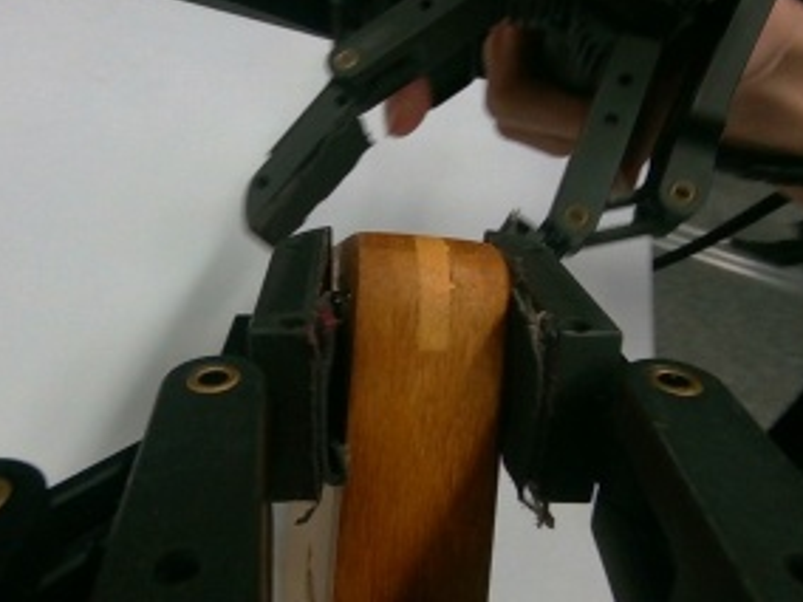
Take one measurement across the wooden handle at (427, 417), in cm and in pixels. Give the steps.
Real span ≈ 2.1 cm
Edges: (346, 416), (496, 419)
Apparent span = √((496 - 346)² + (419 - 416)²) = 150 px
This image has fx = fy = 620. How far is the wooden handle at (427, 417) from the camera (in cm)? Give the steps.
Depth = focal length · real span / apparent span = 620 · 2.1 / 150 = 8.7 cm
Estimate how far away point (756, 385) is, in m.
1.041
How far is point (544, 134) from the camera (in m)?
0.201
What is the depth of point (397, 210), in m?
0.368
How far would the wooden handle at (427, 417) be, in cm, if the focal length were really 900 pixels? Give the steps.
Depth = focal length · real span / apparent span = 900 · 2.1 / 150 = 12.6 cm
